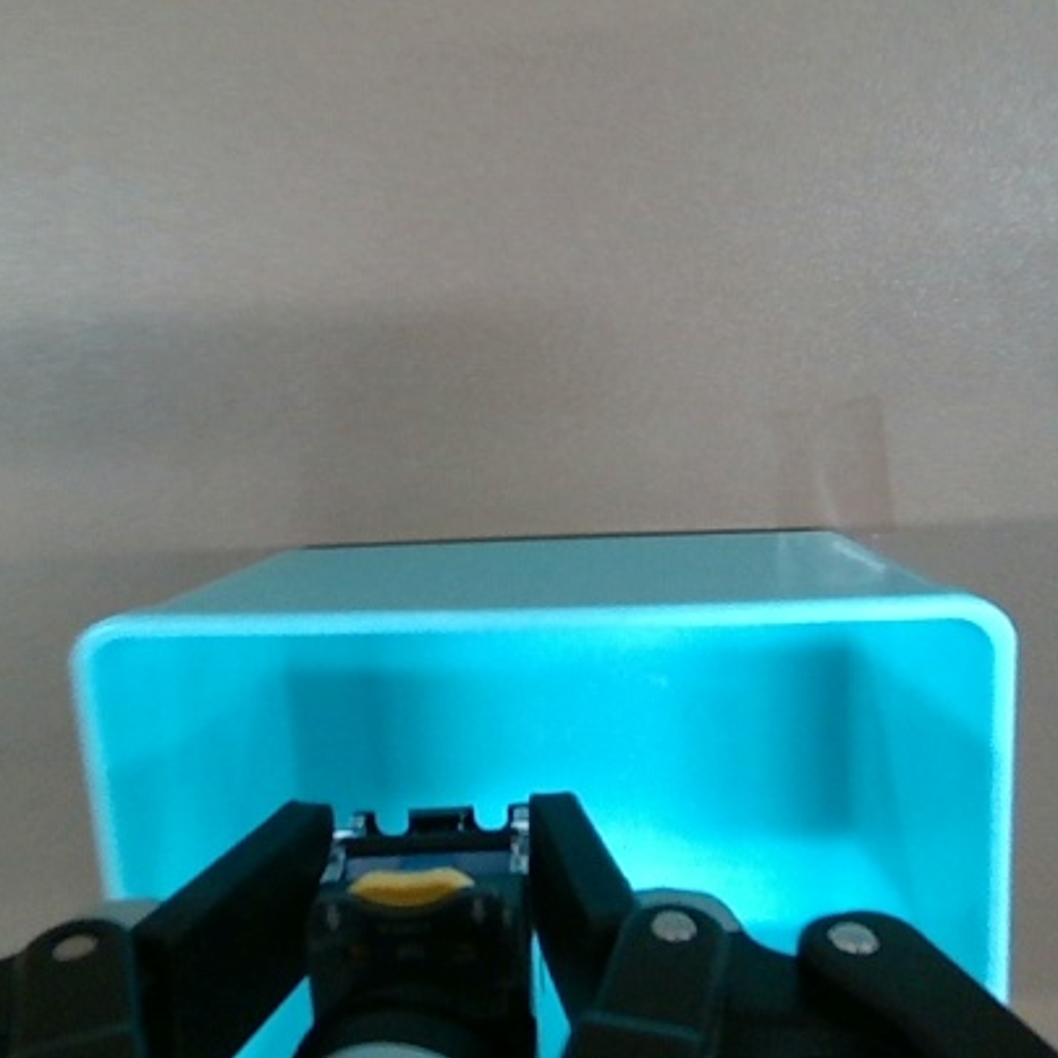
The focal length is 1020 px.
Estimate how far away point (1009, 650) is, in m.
0.147
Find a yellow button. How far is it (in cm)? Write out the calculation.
Pixel: (378, 886)
Opposite edges: (352, 891), (469, 885)
Span in pixels = √((469 − 352)² + (891 − 885)²) = 117 px
Actual span ≈ 1.4 cm
Depth = focal length × actual span ÷ span in pixels = 1020 × 1.4 ÷ 117 = 12.2 cm
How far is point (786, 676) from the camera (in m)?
0.226
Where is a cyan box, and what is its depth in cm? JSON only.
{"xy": [776, 716], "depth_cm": 22.8}
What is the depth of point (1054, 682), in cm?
22.0
